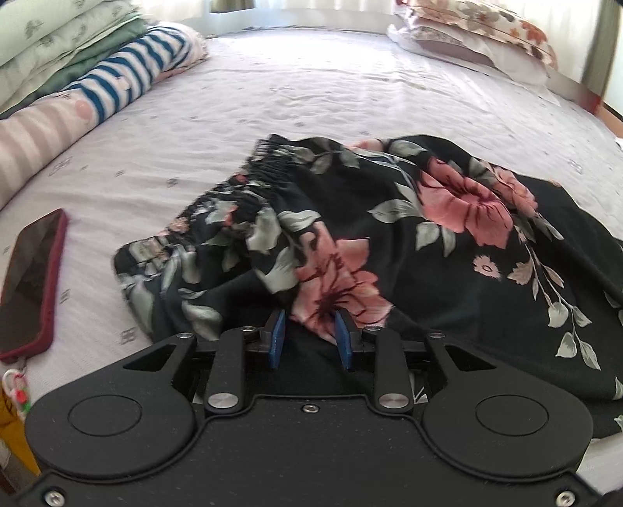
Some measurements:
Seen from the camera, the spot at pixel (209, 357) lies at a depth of 3 in.
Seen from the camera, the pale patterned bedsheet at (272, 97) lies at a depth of 17 in.
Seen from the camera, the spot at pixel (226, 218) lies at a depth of 7 in.
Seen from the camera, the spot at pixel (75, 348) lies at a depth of 6 in.
